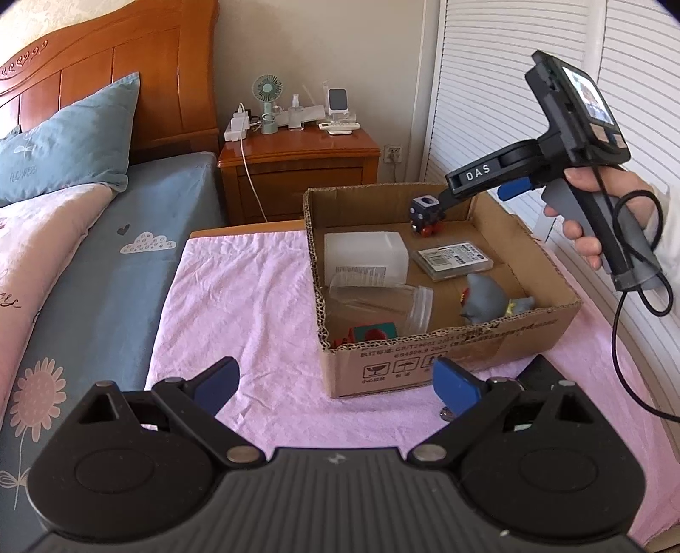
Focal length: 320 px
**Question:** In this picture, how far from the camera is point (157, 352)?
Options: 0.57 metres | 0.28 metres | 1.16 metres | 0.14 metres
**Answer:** 0.28 metres

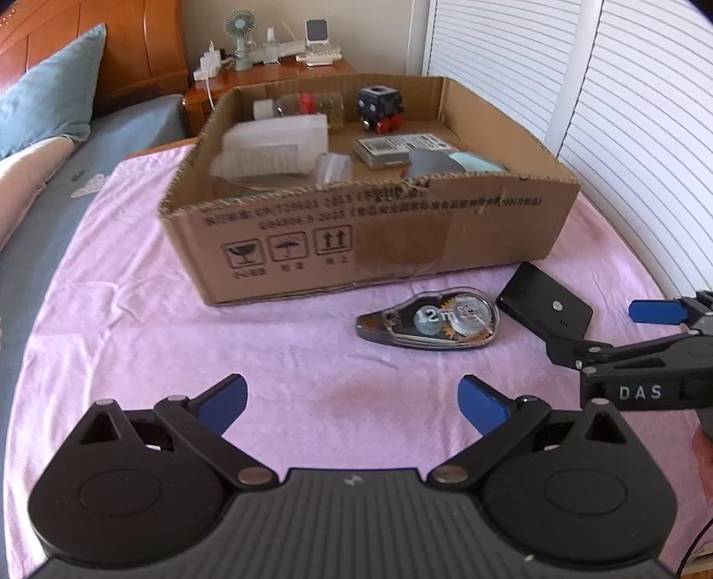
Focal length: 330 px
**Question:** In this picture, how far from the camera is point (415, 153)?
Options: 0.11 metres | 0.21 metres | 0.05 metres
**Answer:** 0.21 metres

